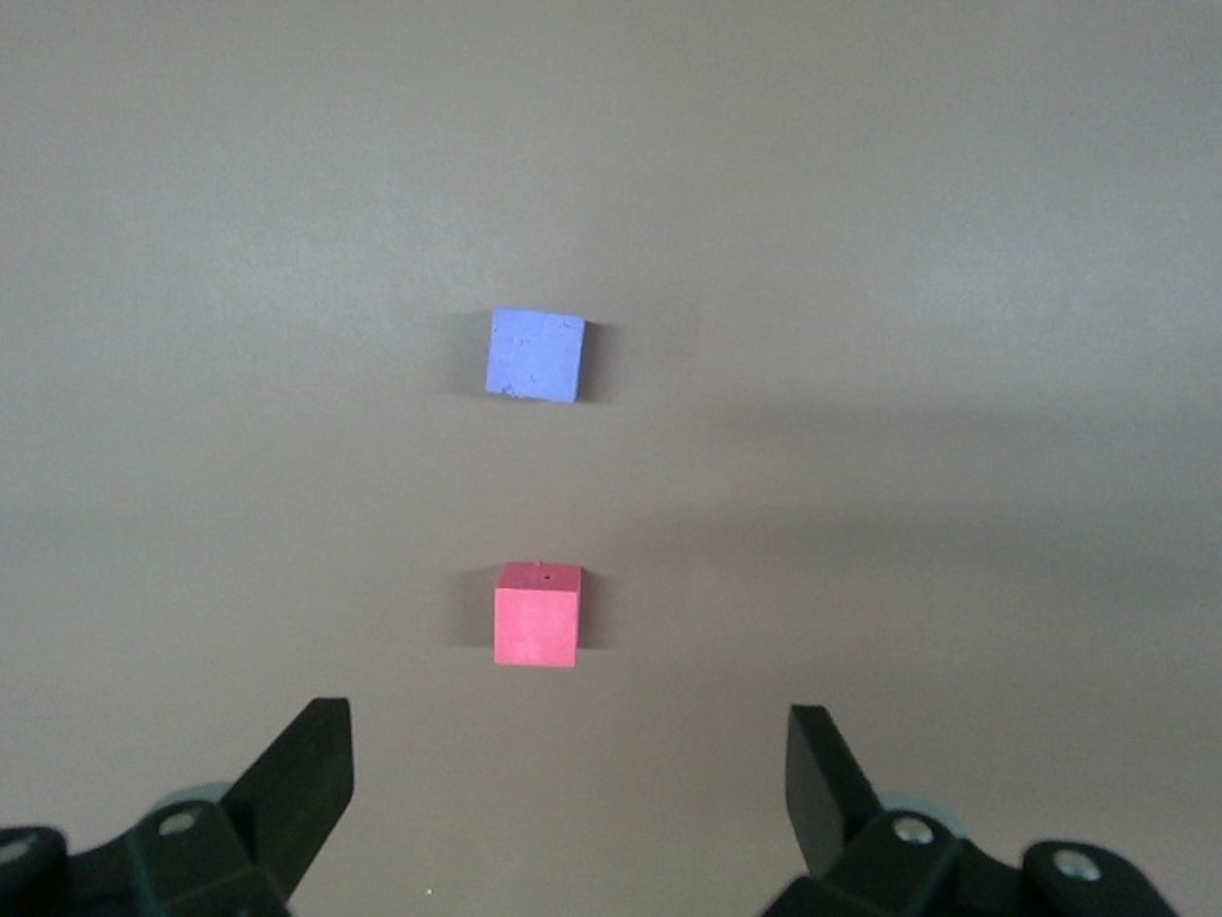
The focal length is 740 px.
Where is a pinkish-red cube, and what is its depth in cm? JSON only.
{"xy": [537, 593], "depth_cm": 53.7}
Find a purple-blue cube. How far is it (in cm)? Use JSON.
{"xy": [537, 344], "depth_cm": 50.3}
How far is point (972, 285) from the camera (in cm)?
55.7
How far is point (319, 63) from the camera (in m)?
0.523
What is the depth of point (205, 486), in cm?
57.6
